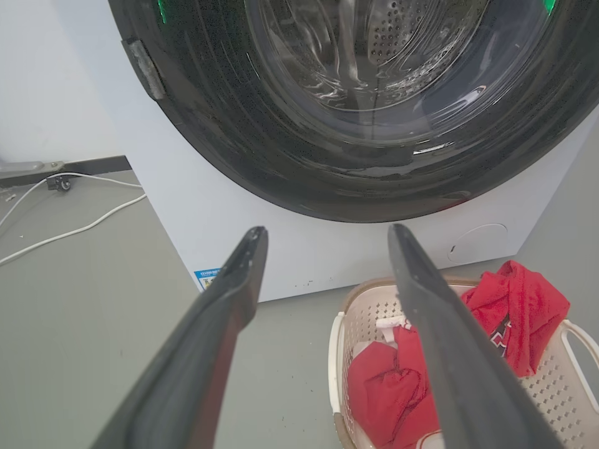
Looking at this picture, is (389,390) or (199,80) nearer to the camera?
(199,80)

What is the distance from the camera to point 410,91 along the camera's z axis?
382 mm

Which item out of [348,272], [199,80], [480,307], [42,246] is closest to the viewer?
[199,80]

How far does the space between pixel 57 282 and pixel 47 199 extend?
0.394m

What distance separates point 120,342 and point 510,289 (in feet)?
2.213

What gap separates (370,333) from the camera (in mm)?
497

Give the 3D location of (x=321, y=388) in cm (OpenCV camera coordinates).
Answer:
(3.5, 26.4, 49.3)

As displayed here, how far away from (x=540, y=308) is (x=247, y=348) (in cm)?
46.7

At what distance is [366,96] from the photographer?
382 millimetres

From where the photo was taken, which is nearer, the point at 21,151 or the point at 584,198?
the point at 584,198

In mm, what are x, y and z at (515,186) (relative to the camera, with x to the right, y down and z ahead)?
(347, -61, 449)

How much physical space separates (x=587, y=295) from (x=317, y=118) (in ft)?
2.040

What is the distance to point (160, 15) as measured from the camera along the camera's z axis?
249 millimetres

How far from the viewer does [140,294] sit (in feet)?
2.247

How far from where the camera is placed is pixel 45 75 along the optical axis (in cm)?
83.9

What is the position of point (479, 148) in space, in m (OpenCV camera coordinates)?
(0.230, -0.097, 0.363)

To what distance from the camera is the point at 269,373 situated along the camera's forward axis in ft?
1.722

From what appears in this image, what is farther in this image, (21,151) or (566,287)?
(21,151)

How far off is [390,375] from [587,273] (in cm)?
49.4

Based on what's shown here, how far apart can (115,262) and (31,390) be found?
286 mm

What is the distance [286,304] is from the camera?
61.5cm

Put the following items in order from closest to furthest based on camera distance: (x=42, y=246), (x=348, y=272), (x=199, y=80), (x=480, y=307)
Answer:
1. (x=199, y=80)
2. (x=480, y=307)
3. (x=348, y=272)
4. (x=42, y=246)

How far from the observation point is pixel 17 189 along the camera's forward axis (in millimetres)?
1042
